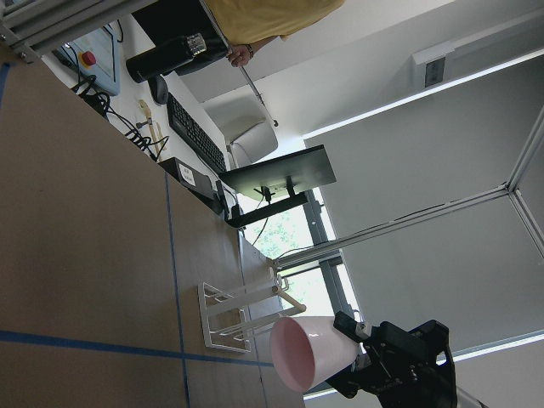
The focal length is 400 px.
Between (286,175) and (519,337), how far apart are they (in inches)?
75.87

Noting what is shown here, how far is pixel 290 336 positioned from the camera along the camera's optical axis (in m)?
0.490

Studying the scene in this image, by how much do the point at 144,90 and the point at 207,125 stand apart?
531mm

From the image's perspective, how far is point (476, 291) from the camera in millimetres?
2423

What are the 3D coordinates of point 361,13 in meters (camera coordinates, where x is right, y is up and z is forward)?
(0.521, 1.129, 2.306)

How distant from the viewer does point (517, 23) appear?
7.966ft

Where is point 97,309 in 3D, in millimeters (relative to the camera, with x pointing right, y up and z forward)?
(-236, -140, 532)

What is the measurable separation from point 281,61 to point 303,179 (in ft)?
4.245

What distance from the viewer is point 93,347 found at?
0.502m

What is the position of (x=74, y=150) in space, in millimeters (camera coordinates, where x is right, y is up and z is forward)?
(-299, 85, 597)

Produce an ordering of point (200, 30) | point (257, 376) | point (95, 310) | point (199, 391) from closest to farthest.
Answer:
1. point (95, 310)
2. point (199, 391)
3. point (257, 376)
4. point (200, 30)

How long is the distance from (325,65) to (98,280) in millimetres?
2198

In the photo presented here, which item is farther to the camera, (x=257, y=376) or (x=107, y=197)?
(x=257, y=376)

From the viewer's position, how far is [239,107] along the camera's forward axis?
2.602 meters

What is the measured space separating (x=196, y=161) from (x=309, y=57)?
1.272 metres

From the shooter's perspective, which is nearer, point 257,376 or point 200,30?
point 257,376

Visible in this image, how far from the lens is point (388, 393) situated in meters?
0.516

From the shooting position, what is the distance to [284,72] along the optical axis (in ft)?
7.926

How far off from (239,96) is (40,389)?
7.501 ft

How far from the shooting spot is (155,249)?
2.397 feet

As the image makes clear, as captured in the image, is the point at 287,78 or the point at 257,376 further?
the point at 287,78

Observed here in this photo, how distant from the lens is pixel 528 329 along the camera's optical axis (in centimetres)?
228.3

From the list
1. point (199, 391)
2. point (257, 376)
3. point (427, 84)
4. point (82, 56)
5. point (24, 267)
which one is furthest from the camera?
point (427, 84)
